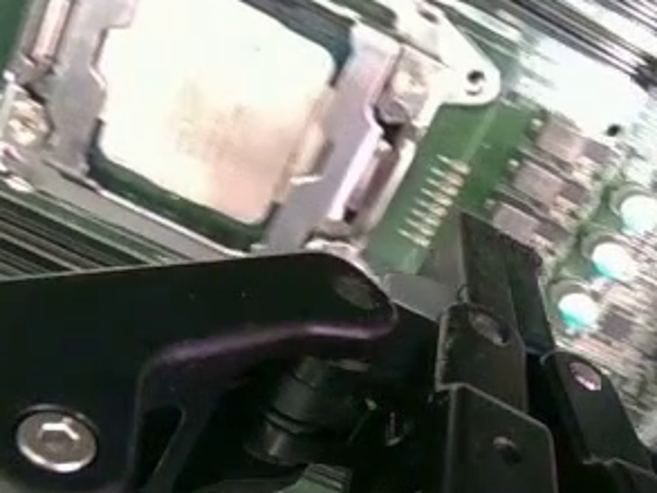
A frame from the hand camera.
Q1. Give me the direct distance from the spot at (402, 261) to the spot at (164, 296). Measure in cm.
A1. Roughly 11.8 cm

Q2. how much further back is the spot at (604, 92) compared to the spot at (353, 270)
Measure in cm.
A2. Roughly 7.0 cm

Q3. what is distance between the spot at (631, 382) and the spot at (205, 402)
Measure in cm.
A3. Roughly 14.8 cm

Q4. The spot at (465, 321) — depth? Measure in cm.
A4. Roughly 12.5 cm

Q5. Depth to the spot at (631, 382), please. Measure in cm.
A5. Roughly 21.6 cm

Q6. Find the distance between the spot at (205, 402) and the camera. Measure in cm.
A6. Roughly 9.9 cm

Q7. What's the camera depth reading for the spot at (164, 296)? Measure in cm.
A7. Roughly 9.8 cm

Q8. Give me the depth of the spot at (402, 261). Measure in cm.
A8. Roughly 21.0 cm

